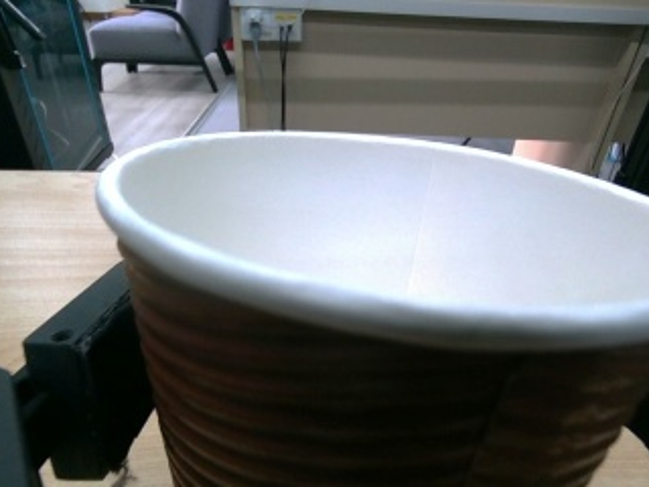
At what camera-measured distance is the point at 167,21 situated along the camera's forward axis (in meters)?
2.781

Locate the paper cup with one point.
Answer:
(414,305)

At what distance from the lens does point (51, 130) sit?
57.33 inches

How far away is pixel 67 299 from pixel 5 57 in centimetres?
130.7

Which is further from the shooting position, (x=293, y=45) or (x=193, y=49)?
(x=193, y=49)

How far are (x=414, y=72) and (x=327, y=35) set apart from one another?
281 mm

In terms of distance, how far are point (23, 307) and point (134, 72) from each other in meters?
3.741

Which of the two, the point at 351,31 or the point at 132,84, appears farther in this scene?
the point at 132,84

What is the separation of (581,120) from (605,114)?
0.230ft

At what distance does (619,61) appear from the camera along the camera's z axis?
1307mm

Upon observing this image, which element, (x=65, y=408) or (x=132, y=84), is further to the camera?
(x=132, y=84)

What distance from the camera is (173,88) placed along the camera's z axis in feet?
10.065

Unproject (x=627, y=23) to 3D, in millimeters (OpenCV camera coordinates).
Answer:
(864, -627, 1224)

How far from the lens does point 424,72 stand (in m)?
1.317

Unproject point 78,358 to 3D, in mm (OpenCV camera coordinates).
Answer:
(-35, 16, 63)

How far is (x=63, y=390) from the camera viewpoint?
64 mm

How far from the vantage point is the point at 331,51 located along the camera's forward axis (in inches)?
50.53

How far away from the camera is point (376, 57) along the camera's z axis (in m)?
1.295
